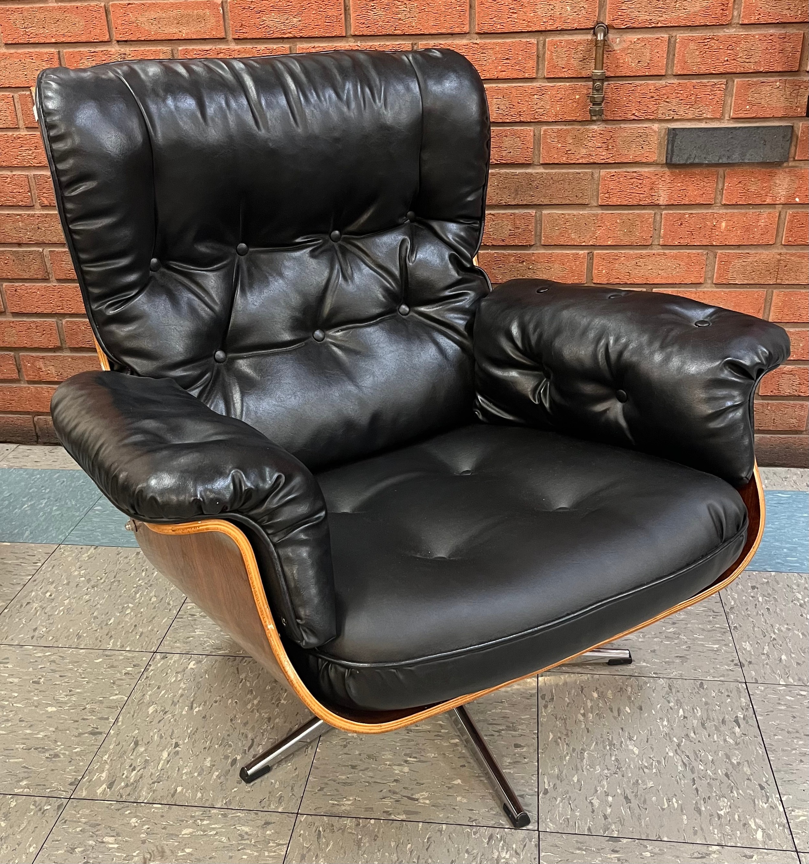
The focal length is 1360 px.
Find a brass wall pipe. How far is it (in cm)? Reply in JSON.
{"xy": [598, 73], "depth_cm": 236.6}
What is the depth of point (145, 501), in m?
1.53
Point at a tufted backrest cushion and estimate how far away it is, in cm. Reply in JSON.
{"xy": [282, 233], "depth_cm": 205.9}
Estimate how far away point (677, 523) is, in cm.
175.9
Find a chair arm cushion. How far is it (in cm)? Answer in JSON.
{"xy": [625, 370], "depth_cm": 192.2}
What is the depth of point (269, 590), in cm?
164.2
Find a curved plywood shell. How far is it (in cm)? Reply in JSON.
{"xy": [251, 623], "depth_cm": 164.9}
